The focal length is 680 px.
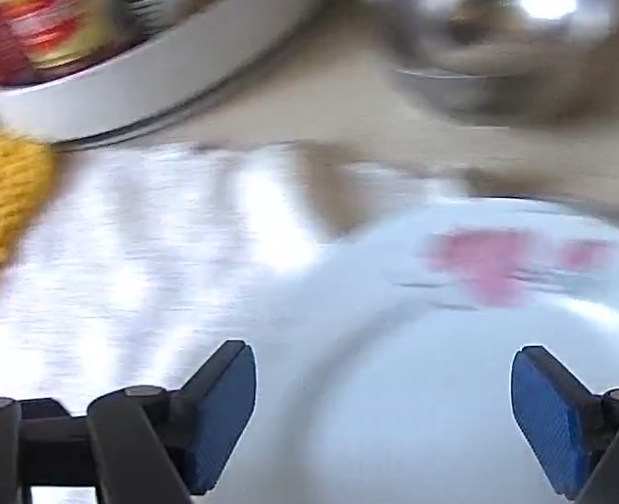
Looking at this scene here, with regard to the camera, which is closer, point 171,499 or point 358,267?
point 171,499

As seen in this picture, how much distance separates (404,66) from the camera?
30.2 cm

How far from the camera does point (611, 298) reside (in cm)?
22.7

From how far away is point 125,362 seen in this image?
0.295 metres

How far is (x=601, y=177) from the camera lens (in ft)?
0.937

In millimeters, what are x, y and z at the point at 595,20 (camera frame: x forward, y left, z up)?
(285, -129, 105)

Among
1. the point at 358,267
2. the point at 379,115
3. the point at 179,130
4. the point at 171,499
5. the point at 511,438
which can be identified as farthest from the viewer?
the point at 179,130

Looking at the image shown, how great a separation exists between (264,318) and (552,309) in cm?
10.6

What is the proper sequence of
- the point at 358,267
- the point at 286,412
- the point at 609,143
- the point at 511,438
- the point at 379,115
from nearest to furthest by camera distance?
the point at 511,438 < the point at 286,412 < the point at 358,267 < the point at 609,143 < the point at 379,115

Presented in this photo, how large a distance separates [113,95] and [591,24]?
0.270 metres

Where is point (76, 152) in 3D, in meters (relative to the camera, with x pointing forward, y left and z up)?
(0.427, 0.151, 0.062)

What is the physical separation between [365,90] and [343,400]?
8.17 inches

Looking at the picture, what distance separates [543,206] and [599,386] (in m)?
0.076

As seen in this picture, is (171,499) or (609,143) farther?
(609,143)

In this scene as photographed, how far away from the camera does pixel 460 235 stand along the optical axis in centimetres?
26.1

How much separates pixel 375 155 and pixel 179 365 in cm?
14.1

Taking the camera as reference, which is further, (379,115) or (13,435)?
(379,115)

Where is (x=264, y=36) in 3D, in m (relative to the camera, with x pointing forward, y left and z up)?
(0.415, 0.029, 0.132)

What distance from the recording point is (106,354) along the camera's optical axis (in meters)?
0.301

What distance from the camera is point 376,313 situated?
0.251 metres

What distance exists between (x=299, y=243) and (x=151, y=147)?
151mm

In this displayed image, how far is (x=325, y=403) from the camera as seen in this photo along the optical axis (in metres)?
0.232

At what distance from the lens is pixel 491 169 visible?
0.309m
